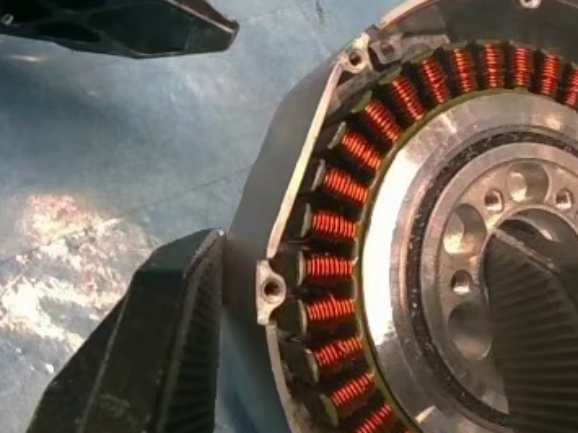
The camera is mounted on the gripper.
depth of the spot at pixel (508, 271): 9.6 cm
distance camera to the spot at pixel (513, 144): 10.9 cm
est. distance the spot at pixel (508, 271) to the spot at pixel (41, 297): 8.2 cm
